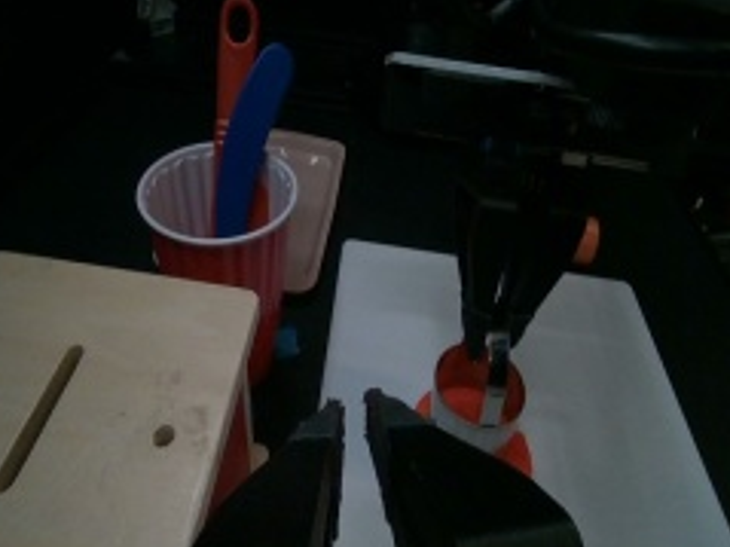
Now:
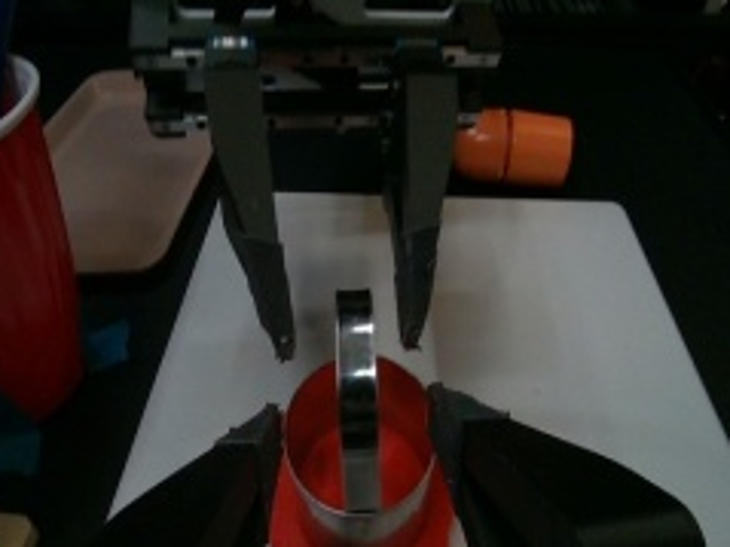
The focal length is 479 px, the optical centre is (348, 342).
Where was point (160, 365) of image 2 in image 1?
[325, 359]
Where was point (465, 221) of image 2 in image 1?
hidden
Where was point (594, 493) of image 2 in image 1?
on the gripper
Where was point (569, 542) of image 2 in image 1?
on the gripper
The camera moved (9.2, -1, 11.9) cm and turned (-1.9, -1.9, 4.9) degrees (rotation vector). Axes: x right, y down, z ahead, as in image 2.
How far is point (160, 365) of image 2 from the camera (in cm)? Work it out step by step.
Match in image 1: (325, 359)
Lens distortion: small
Without the rotation = (325, 359) rotated by (1.9, 1.9, -4.9) degrees = (342, 344)
Shift in x = 342 − 160 = 182 px
Pixels from centre = 342 − 348 = -6 px
Depth = (focal length × move right − pixels from centre × move ahead) / shift = (479 × 9.2 − (-6) × 11.9) / 182 = (4406.8 − (-71.4)) / 182 = 4478.2 / 182 = 24.6 cm
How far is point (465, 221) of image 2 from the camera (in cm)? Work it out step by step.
Match in image 1: hidden, so can't triangulate
Depth ≈ 30.9 cm
